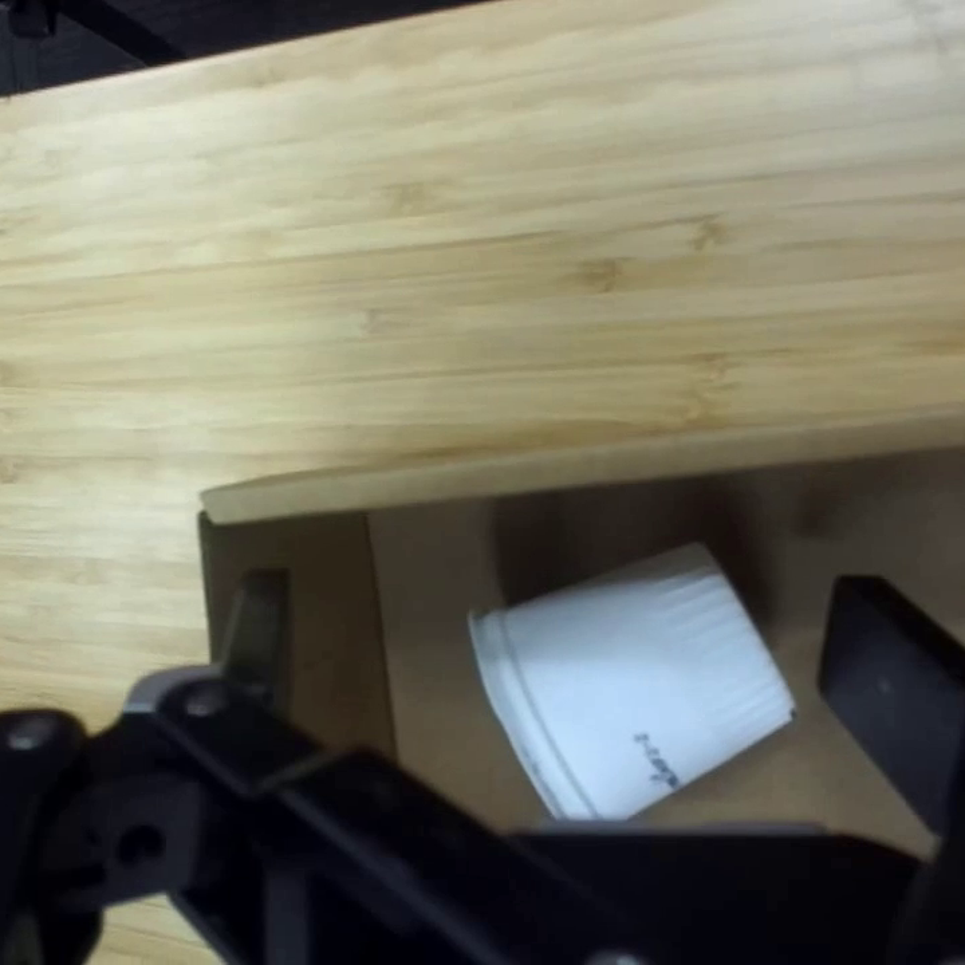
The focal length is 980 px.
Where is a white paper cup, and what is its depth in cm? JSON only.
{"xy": [635, 690], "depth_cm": 16.9}
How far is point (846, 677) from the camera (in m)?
0.15
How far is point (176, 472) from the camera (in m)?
0.25
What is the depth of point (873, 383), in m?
0.19
